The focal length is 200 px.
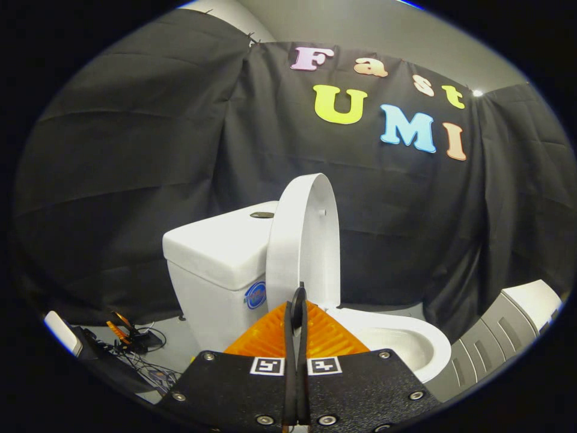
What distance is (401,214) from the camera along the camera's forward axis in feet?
3.12

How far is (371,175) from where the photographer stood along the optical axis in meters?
0.94

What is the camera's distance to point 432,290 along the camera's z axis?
3.341 feet

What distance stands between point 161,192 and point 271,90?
0.86 m

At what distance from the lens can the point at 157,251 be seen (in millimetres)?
750

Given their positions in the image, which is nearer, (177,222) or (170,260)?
(170,260)

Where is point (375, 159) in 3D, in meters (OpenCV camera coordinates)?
(0.448, -0.347, 0.922)

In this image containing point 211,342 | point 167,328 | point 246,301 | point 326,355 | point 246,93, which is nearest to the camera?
point 326,355

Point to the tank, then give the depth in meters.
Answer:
(213, 249), 0.208 meters

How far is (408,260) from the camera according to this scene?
1.00m

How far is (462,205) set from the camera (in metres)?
0.87

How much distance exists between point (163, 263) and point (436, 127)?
5.673 feet

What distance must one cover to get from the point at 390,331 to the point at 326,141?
3.222 feet

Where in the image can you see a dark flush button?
[262, 214]

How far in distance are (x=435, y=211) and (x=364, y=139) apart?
63.3 centimetres

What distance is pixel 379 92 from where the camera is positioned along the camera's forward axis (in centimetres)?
84.8

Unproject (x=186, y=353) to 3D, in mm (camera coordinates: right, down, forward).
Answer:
(-454, 654, 549)

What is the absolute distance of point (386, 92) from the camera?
2.756ft

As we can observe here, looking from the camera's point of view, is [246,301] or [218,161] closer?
[246,301]
